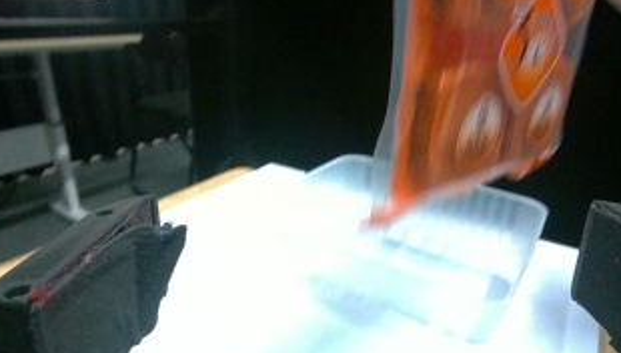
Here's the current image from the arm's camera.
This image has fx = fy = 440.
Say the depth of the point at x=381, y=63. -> 52.4in
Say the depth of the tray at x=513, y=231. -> 17.3in
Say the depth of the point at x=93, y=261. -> 2.8in
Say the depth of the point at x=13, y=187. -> 79.6in
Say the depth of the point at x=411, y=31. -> 7.4in
